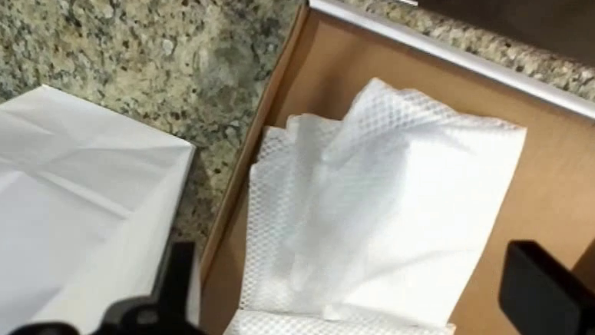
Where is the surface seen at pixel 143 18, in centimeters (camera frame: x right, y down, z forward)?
(-12.4, -11.9, 45.1)

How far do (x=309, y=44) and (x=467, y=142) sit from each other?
14.0cm

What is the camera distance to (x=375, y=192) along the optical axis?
42.0 centimetres

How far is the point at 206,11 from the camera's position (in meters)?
0.444

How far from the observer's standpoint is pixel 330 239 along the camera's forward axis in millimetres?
469

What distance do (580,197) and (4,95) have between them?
0.495 metres

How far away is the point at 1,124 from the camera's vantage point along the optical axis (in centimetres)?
43.0

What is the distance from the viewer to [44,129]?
1.410 ft

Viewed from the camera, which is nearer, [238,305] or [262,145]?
[262,145]

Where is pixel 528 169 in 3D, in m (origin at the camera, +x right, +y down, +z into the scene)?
(0.184, 0.002, 0.470)

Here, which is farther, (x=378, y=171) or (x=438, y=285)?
(x=438, y=285)

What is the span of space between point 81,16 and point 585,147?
0.412 metres

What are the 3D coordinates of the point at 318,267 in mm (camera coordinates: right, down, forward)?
(18, 87, 490)

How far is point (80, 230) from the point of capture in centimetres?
35.8

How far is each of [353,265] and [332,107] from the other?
130 millimetres

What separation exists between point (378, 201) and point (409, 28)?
0.126 metres

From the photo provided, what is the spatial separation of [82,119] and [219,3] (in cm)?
14.6

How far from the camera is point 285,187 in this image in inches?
18.06

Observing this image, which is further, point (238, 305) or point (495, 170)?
point (238, 305)

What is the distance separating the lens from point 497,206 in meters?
0.443

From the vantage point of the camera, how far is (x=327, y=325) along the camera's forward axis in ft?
1.620
